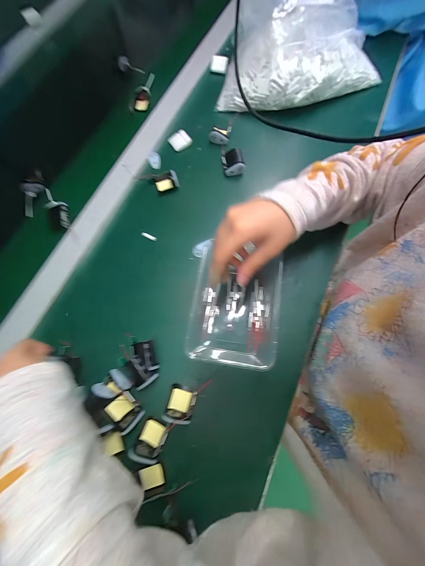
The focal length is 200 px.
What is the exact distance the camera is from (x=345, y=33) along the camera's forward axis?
38.7cm

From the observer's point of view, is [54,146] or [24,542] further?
[54,146]

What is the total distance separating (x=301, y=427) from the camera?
0.828 ft

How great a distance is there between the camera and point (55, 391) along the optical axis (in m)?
0.215

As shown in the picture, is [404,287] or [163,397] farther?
[163,397]

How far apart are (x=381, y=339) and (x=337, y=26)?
0.560 m

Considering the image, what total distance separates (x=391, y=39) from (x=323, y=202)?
63.4 centimetres

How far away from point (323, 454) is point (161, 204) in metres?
0.419

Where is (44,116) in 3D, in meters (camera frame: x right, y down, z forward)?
(-0.527, -0.523, 0.640)

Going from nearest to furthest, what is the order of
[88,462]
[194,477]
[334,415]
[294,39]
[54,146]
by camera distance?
[88,462], [334,415], [194,477], [294,39], [54,146]

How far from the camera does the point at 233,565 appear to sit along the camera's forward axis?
14.0 centimetres

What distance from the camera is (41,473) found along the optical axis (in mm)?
158

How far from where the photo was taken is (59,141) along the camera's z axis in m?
0.699

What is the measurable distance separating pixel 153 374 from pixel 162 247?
0.676 feet

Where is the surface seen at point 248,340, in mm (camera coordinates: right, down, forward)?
(53, 86, 304)

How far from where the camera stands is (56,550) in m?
0.130

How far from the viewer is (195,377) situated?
0.969 ft

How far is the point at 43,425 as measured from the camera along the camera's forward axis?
181 millimetres

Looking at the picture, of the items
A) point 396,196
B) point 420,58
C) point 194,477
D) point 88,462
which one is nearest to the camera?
point 88,462

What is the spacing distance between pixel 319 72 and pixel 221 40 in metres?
0.378

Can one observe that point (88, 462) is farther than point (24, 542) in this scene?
Yes

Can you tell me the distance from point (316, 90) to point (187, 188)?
30.9 centimetres

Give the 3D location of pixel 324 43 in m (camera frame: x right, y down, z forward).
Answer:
(0.202, -0.432, 0.368)
